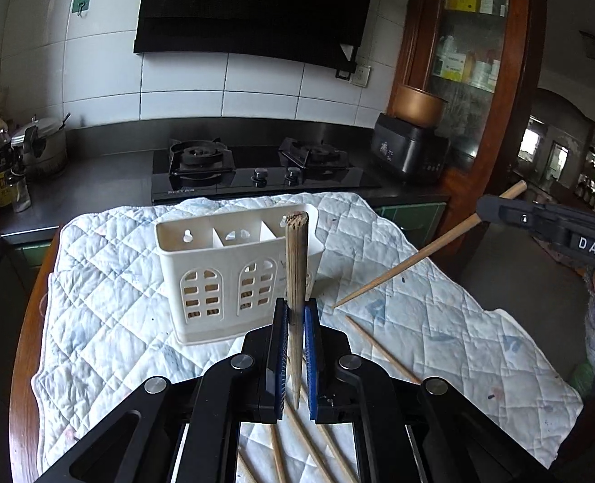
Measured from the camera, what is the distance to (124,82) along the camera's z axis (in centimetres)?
75.0

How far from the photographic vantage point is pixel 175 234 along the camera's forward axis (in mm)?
281

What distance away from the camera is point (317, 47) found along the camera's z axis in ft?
3.027

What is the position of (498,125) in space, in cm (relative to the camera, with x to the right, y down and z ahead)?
(78.5, -44.9, 81.2)

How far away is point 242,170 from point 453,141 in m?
0.963

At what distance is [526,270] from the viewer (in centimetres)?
203.4

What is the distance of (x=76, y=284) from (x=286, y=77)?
1.054 meters

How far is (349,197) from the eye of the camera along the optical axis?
29.23 inches

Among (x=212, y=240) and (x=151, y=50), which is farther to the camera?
(x=151, y=50)

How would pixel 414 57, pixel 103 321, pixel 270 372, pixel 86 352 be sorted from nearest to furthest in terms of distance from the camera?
pixel 270 372 → pixel 86 352 → pixel 103 321 → pixel 414 57

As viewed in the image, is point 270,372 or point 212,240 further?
point 212,240

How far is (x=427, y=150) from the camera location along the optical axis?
0.945 metres

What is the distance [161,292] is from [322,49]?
1.066 m

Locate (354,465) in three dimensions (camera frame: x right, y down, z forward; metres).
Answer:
(0.058, 0.230, 0.214)

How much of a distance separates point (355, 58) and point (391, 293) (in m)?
1.124

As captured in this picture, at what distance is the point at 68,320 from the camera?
283 millimetres

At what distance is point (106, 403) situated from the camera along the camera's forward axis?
0.705 ft

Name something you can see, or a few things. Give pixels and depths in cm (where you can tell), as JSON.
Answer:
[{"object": "black appliance", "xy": [412, 152], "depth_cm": 95.2}, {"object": "pot", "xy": [47, 148]}, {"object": "white quilt", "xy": [429, 305], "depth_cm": 44.3}, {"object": "cream utensil holder", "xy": [222, 282], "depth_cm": 27.7}, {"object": "wooden chopstick", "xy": [295, 268]}, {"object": "wooden cabinet", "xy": [476, 78], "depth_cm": 88.2}]
